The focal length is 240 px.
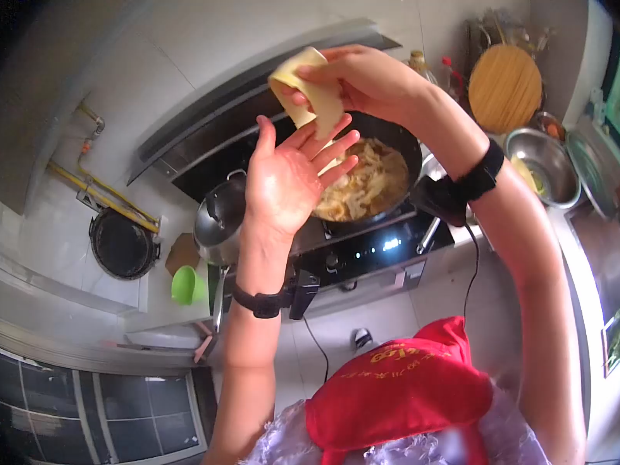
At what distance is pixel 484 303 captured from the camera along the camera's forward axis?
1.601m

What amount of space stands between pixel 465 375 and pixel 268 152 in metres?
0.358

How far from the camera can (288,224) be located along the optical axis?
0.253 metres

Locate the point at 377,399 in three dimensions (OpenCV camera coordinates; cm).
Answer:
(7.6, 19.4, 22.0)

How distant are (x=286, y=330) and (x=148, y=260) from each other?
94.1cm

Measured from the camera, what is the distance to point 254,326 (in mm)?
280

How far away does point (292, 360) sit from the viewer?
1329 millimetres

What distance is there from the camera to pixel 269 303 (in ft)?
0.906

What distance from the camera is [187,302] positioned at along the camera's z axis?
30.48 inches

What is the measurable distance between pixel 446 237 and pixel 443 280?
67.8cm

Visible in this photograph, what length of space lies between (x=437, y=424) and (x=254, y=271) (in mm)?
252

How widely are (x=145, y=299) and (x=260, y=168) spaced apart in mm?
1111

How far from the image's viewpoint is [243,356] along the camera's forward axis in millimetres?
287

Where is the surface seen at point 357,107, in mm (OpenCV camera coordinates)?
(51, -140, 236)

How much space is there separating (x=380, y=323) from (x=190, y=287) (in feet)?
3.577

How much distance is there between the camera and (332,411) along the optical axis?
8.51 inches

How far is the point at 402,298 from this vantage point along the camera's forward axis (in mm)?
1295

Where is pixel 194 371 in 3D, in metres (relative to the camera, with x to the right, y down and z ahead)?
(-1.007, 1.165, 1.617)
